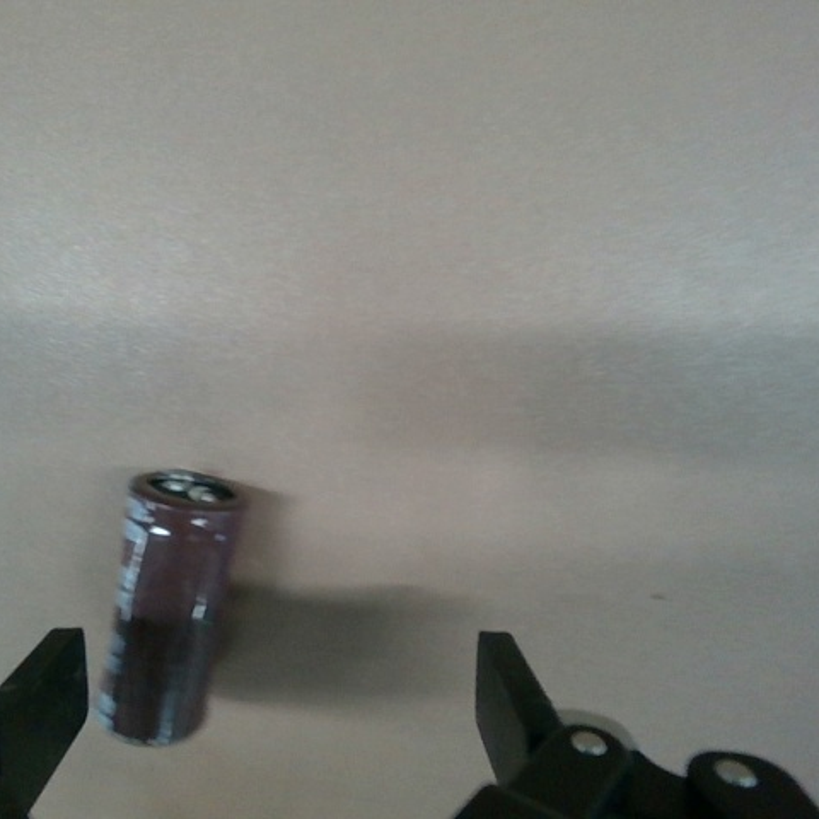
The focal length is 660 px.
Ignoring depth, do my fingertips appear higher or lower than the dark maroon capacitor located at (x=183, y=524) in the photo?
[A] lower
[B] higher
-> [A] lower
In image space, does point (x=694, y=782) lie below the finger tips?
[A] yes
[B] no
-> [A] yes
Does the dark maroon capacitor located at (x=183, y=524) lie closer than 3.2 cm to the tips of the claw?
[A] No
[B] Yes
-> [A] No
